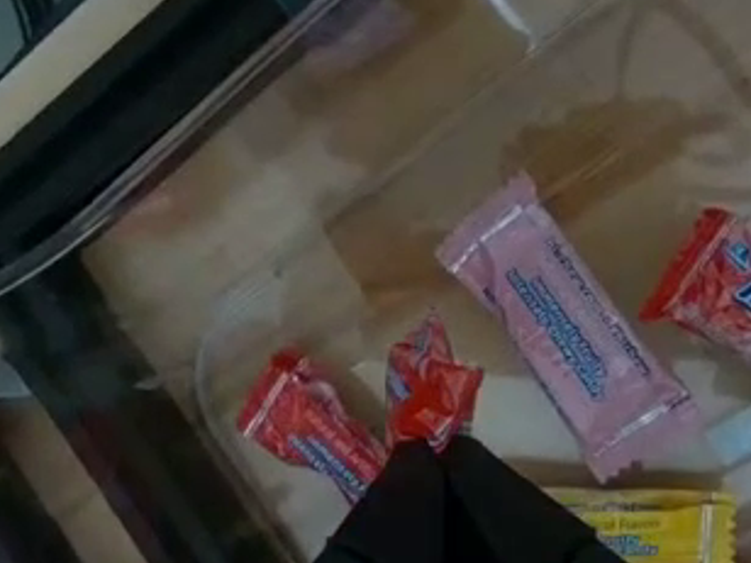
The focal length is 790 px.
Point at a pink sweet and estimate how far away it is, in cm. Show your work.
Position in the image: (625, 405)
Edge pixels: (478, 207), (654, 452)
Size in the image = √((654 − 478)² + (452 − 207)²) = 302 px
True size ≈ 6.6 cm
Distance from the camera = focal length × true size ÷ size in the image = 790 × 6.6 ÷ 302 = 17.3 cm
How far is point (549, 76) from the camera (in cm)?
16.7
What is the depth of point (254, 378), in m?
0.198
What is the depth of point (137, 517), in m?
0.193
